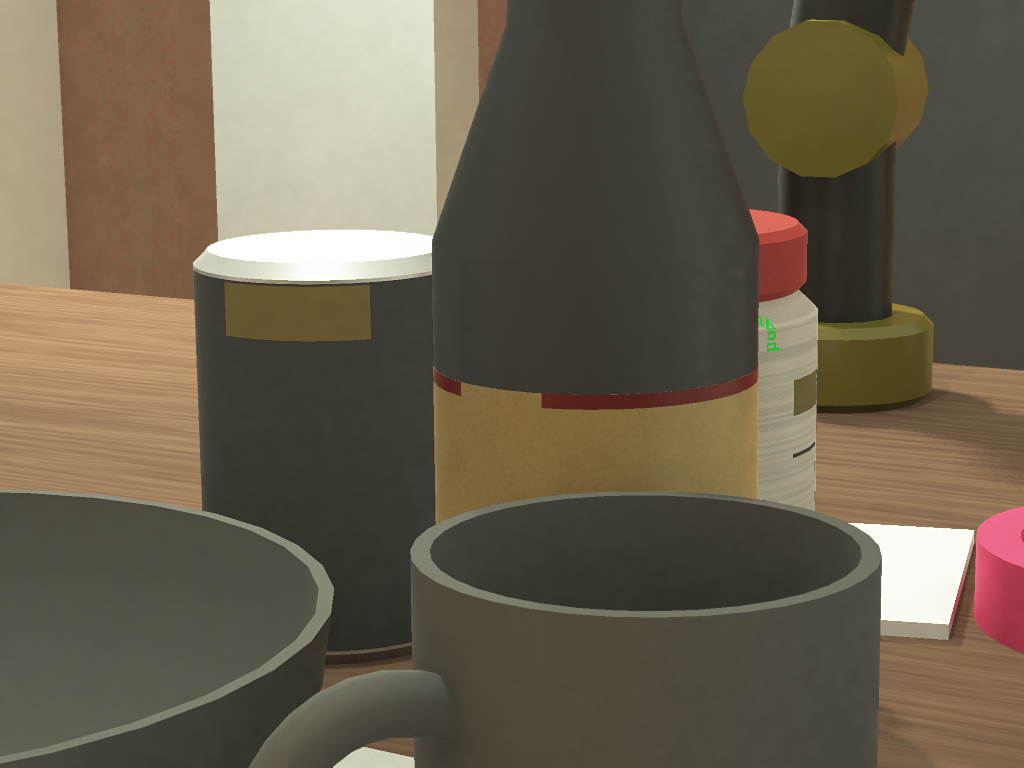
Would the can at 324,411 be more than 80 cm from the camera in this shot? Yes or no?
No
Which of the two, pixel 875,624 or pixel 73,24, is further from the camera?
Pixel 73,24
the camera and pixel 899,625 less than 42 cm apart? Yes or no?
No
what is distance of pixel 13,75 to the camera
434.9 cm
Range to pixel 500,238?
39.6 cm
